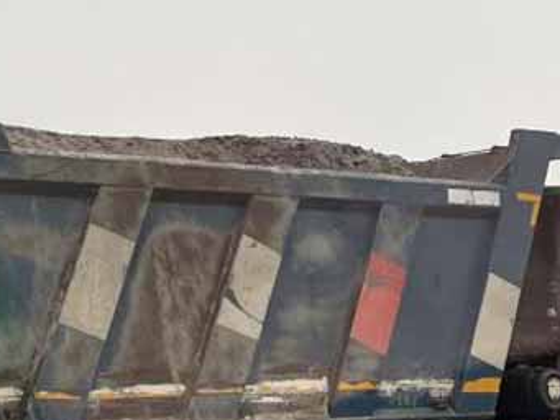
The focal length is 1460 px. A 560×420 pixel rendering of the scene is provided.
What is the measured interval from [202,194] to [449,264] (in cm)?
229

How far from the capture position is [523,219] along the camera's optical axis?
35.6 feet

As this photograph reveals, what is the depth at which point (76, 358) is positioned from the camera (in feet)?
27.1

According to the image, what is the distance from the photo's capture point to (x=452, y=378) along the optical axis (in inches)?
408

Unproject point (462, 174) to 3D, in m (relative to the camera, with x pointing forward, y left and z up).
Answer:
(11.17, -1.37, 0.26)

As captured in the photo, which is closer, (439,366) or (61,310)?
(61,310)

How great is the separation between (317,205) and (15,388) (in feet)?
8.13

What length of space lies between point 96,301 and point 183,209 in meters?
0.83

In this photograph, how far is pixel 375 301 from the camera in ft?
32.1

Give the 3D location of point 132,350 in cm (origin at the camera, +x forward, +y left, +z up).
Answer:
(853, 87, -82)

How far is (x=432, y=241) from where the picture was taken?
10.2m

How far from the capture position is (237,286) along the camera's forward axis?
9037 mm

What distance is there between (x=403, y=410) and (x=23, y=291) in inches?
123

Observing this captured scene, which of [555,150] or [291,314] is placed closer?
[291,314]

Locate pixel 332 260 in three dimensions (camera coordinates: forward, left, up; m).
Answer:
(9.59, -0.34, -0.33)

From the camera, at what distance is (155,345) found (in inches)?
340

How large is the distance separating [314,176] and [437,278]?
4.59 ft

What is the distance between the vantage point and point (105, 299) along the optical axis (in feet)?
27.6

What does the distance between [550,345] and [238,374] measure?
10.7 feet

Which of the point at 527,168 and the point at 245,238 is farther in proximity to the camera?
the point at 527,168

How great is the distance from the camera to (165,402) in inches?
341
